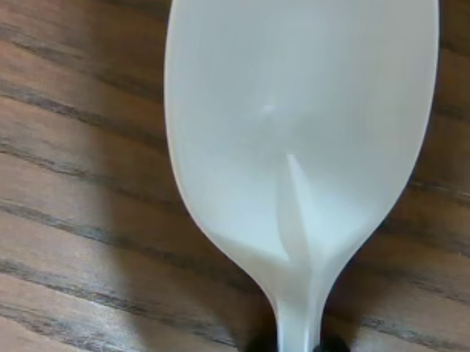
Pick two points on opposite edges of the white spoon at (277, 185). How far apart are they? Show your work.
Real span ≈ 3.6 cm
Endpoints: (179, 185), (403, 185)
Span in pixels = 403 - 179 = 224 px
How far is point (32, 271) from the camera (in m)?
0.09
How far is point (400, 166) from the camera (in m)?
0.08
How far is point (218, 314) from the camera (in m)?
0.09
